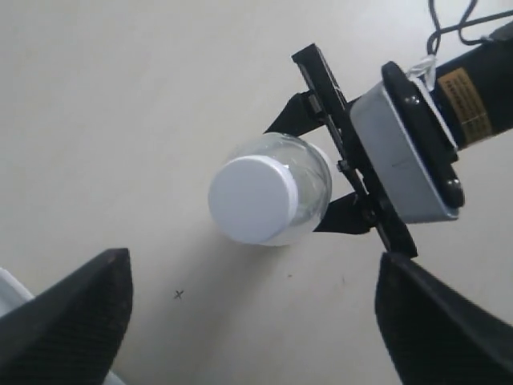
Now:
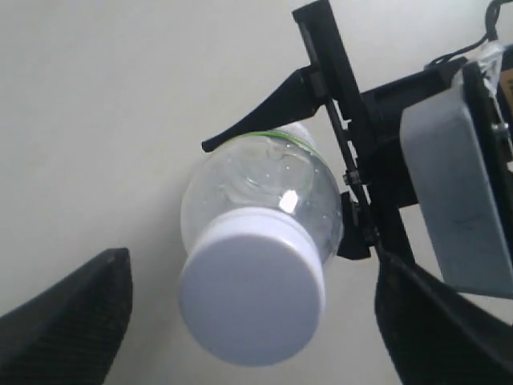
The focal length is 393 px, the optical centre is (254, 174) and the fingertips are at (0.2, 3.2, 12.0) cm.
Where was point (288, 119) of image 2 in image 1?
[294, 129]
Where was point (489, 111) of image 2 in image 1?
[400, 90]
